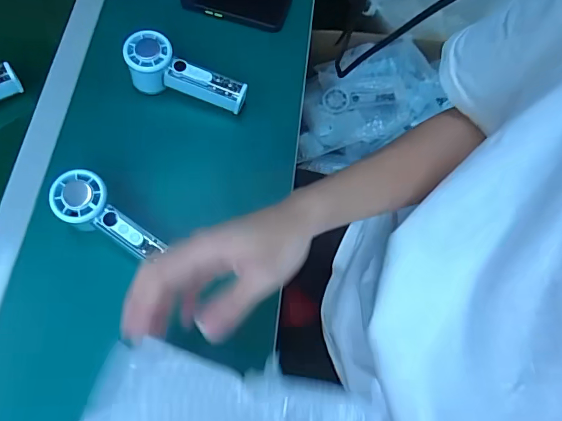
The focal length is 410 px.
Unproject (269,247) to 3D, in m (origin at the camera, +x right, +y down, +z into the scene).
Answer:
(-0.011, 0.027, 0.302)

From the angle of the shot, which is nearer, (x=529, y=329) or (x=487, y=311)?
(x=529, y=329)

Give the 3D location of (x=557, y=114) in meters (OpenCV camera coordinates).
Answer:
(0.155, -0.056, 0.260)

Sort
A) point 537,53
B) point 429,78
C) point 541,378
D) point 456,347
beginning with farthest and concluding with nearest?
1. point 429,78
2. point 456,347
3. point 537,53
4. point 541,378

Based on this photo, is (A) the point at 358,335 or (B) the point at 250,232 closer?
(B) the point at 250,232

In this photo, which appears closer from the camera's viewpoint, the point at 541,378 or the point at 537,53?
the point at 541,378

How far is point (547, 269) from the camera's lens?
26.6 centimetres

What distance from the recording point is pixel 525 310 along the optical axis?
283mm

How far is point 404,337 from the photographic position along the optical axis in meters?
0.386

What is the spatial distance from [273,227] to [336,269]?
26.1 cm

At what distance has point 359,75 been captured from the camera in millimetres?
917

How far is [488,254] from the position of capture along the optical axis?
0.310m

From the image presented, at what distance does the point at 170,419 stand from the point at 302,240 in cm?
14.7

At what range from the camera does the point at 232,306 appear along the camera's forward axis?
27.8 centimetres

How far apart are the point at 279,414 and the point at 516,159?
0.782 ft

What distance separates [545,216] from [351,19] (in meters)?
0.755

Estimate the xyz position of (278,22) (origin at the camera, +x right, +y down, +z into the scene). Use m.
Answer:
(-0.007, -0.260, 0.560)

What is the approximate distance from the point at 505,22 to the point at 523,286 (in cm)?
19.9

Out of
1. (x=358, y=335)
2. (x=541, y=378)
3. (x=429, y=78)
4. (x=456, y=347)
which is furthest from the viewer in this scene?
(x=429, y=78)

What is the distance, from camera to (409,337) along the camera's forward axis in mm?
381

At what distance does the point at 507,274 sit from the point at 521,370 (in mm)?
59

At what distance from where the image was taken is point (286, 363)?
1.868 ft

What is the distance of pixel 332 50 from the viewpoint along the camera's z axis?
0.983m
